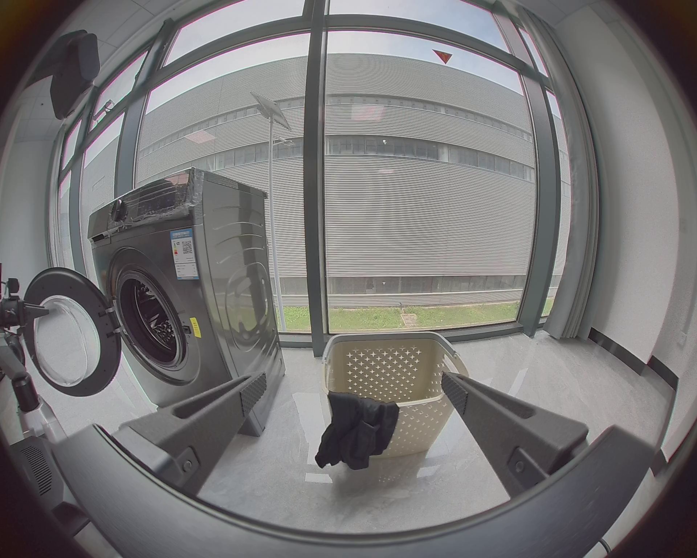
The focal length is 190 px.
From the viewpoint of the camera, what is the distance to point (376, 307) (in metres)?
1.046

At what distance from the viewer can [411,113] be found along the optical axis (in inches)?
28.75

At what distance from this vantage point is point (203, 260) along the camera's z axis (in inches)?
13.63

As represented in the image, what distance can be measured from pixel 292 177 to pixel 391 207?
507 millimetres

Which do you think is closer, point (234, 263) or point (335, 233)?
point (234, 263)

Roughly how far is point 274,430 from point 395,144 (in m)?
1.332

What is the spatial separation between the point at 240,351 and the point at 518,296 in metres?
1.642

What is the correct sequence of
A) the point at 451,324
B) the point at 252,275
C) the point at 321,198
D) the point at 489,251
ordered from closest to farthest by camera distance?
the point at 252,275 < the point at 321,198 < the point at 489,251 < the point at 451,324

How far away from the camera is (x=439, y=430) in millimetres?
424

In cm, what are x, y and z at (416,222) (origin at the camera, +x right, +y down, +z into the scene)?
(34.0, -28.2, 90.3)

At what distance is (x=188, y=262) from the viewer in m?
0.329

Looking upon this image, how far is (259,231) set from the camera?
0.628 meters

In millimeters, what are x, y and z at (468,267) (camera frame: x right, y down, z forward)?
(698, -63, 986)

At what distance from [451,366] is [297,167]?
1038mm

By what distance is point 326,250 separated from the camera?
3.073 ft

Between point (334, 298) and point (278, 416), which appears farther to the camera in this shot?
point (334, 298)

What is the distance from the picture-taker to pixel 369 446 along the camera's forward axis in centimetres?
33.6

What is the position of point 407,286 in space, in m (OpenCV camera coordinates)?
(0.325, 0.044, 1.015)

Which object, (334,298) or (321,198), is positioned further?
(334,298)

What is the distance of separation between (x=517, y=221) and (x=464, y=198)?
1.466ft

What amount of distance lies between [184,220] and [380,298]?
3.022ft

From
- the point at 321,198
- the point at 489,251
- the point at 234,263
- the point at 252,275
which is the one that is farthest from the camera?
the point at 489,251

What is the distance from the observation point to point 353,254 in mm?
947
